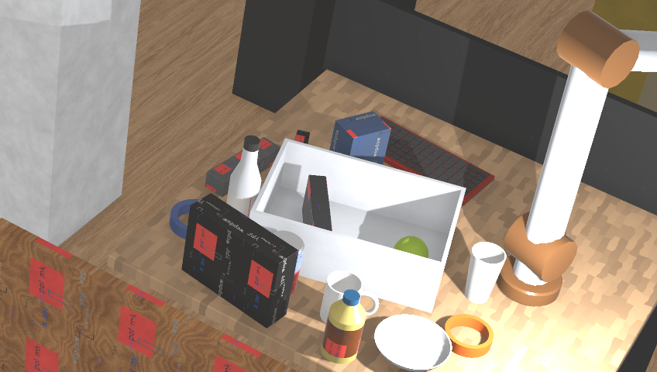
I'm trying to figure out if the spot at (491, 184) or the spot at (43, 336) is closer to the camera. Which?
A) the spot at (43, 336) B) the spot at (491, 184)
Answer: A
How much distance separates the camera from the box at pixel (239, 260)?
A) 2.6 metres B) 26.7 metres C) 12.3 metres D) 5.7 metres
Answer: A
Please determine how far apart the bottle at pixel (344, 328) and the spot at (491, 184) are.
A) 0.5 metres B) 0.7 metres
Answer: B
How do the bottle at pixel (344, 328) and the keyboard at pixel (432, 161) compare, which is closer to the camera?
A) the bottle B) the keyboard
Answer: A
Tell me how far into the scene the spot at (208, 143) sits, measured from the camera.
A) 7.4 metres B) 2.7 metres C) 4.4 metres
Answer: C
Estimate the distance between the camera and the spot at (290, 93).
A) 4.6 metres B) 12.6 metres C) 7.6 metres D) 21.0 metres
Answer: A
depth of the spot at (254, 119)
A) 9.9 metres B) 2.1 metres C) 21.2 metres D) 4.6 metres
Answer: D
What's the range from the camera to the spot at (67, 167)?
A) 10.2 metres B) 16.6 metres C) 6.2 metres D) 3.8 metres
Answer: D
